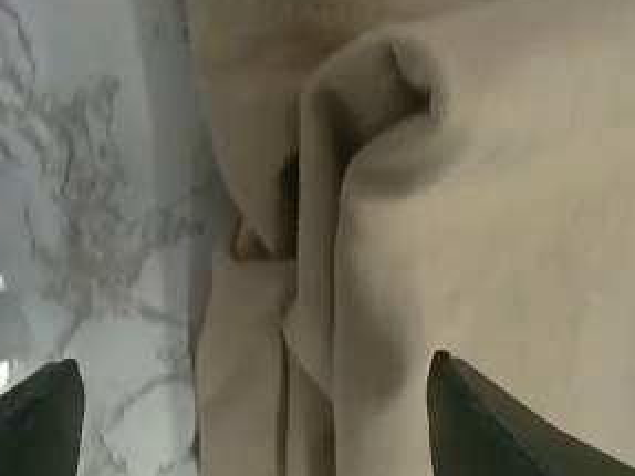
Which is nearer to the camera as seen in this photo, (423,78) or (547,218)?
(423,78)

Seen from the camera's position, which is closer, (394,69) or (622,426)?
(394,69)

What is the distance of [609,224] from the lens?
0.194 metres

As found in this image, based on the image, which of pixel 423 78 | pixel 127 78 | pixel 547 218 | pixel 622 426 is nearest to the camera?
pixel 423 78

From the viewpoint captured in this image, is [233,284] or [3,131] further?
[233,284]

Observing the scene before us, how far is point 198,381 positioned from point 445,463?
63 mm

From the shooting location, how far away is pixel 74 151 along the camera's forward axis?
0.479 ft

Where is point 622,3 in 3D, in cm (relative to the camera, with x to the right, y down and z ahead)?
(5.2, -4.0, 15.4)

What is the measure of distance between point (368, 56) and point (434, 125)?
0.046 ft

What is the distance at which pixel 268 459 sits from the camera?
0.182m

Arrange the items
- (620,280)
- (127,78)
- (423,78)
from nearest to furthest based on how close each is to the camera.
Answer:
(423,78) → (127,78) → (620,280)

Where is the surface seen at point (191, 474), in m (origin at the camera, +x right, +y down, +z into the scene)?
(-0.028, 0.053, 0.191)

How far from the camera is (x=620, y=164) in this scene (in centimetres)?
18.6

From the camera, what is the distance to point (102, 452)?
17.2 centimetres

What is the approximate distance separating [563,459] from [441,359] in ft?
0.155

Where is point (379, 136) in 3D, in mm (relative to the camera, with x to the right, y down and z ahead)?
(9, -15, 132)

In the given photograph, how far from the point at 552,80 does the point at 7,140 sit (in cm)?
8.6

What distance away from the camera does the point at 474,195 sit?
0.151 m

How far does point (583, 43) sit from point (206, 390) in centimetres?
9.9

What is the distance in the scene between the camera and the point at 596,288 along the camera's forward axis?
0.198 metres

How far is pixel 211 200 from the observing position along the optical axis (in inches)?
6.64

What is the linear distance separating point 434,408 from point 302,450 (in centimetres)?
4.2

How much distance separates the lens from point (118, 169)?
15.3 centimetres
